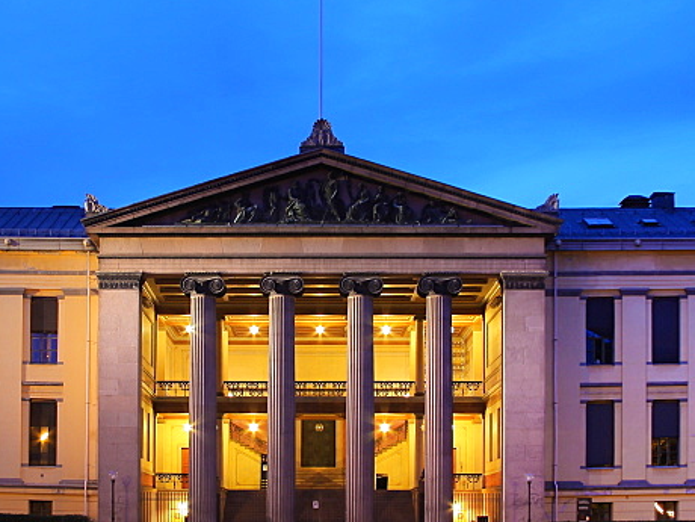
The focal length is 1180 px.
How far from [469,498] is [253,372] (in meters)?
17.8

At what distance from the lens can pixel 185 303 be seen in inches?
2269

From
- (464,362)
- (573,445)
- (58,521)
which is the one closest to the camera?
(58,521)

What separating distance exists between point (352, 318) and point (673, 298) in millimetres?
15163

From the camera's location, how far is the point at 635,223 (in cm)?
5861

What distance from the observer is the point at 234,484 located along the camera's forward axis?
201 feet

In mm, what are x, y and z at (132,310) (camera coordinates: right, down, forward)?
(-8973, 2085, 48794)

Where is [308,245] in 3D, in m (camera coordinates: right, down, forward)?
(-1.61, -0.61, 49.24)

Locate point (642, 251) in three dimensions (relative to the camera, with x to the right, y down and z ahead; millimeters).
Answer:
(13257, -375, 53321)

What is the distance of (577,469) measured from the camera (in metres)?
52.2

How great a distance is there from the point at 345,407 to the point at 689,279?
16.6m

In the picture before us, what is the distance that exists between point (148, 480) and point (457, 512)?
14.0 m

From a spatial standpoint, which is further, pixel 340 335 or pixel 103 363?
pixel 340 335

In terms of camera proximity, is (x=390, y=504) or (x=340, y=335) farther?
(x=340, y=335)

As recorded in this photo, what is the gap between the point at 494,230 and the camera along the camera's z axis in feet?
162

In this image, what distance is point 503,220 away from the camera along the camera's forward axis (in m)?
49.5

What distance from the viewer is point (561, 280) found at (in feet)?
174

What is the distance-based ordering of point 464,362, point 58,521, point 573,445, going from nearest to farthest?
point 58,521
point 573,445
point 464,362

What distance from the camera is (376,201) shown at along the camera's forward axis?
49.5 meters

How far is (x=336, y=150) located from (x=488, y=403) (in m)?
14.4

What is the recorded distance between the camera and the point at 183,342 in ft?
212

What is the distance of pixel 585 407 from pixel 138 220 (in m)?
21.5

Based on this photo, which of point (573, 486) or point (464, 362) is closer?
point (573, 486)
